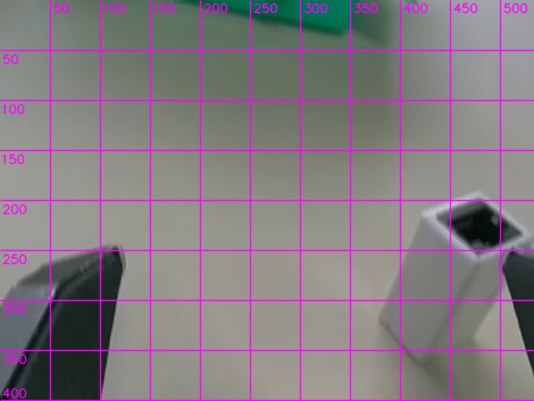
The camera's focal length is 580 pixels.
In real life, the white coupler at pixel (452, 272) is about four centimetres long.
